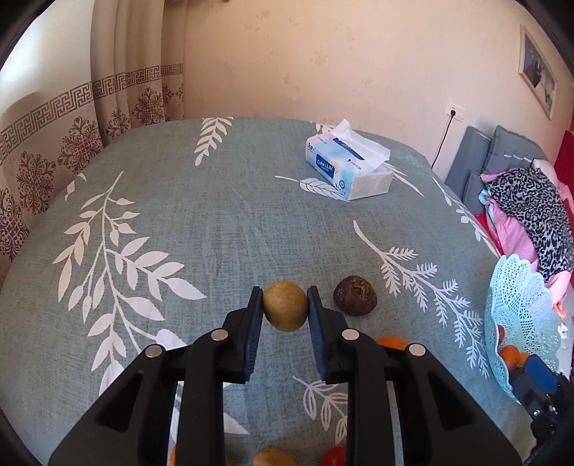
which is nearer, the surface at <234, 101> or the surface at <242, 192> The surface at <242, 192>
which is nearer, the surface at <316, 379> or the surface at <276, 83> The surface at <316, 379>
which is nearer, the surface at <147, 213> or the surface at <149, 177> The surface at <147, 213>
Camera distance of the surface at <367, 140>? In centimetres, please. About 29.6 cm
